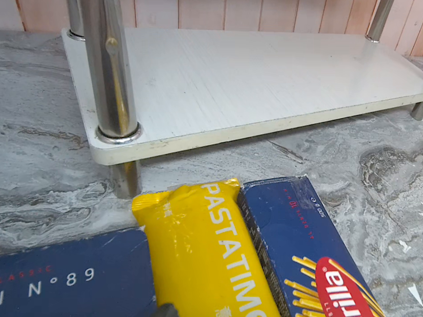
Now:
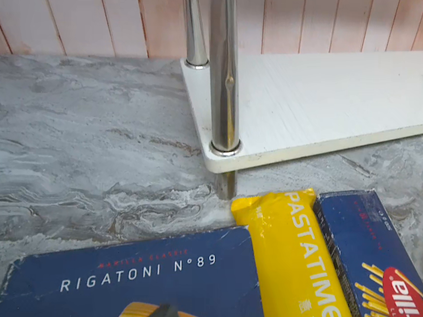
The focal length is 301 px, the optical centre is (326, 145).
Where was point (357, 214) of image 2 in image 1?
[287, 203]
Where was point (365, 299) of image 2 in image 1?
[296, 297]
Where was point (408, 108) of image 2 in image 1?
[341, 89]
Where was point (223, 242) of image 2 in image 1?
[107, 250]
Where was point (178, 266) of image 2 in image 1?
[35, 289]
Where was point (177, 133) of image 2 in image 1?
[62, 121]
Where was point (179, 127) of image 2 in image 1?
[64, 114]
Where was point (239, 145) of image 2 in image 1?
[137, 130]
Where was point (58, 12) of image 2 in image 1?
out of view
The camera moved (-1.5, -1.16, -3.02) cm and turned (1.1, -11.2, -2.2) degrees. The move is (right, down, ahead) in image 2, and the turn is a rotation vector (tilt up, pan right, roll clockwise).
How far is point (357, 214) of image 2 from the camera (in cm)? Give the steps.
Same point in image 1: (287, 203)
Lens distortion: small
Without the rotation = (287, 203) rotated by (-1.1, 11.2, 2.2) degrees = (344, 208)
Disparity in x = 344 - 357 = -13 px
Pixels from centre = 344 - 326 = 18 px
Depth = (focal length * move right - pixels from centre * move ahead) / disparity = (301 * (-1.5) - 18 * (-3.02)) / (-13) = (-451.5 - (-54.36)) / (-13) = -397.14 / (-13) = 30.5 cm
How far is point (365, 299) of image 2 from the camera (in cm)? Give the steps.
Same point in image 1: (296, 297)
Lens distortion: small, but non-square pixels can throw off triangulation
Depth by eye ≈ 24.4 cm
